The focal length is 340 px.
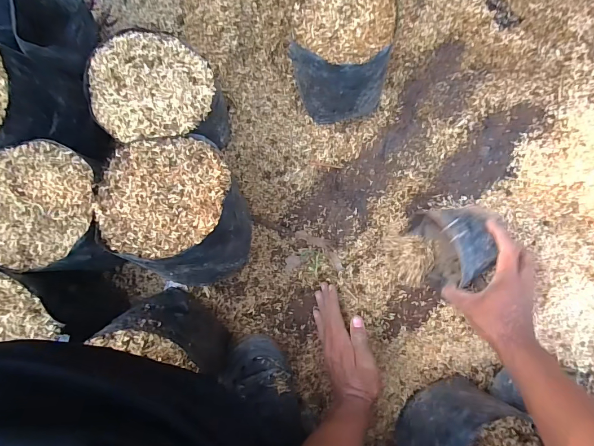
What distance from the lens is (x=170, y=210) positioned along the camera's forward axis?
403 mm

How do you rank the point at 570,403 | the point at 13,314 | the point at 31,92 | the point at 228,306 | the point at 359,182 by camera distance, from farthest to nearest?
1. the point at 359,182
2. the point at 228,306
3. the point at 31,92
4. the point at 13,314
5. the point at 570,403

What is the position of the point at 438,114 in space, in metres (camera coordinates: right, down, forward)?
(0.264, -0.203, 0.635)

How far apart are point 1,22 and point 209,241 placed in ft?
1.465

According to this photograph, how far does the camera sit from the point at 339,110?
0.561 meters

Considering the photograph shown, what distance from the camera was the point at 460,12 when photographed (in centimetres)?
64.7

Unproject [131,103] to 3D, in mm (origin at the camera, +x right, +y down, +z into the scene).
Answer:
(-214, -155, 439)

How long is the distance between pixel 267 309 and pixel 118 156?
12.48 inches

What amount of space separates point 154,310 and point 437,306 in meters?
0.437

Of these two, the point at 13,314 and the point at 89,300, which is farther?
the point at 89,300

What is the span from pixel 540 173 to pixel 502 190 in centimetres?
7.4

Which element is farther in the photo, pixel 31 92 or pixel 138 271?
pixel 138 271

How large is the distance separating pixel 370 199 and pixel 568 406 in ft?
1.230

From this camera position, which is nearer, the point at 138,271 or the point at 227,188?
the point at 227,188

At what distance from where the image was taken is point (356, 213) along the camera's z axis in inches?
23.36

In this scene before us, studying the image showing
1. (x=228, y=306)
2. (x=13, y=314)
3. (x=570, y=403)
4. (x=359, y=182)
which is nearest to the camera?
(x=570, y=403)

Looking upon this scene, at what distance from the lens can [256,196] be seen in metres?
0.573

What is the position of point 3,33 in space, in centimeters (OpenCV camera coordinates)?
(-41.8, -27.0, 48.5)

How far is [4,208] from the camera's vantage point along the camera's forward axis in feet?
1.354

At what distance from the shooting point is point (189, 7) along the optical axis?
61.1 cm

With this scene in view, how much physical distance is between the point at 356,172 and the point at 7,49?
20.75 inches

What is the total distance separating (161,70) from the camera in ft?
1.432

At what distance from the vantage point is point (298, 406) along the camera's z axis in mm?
496
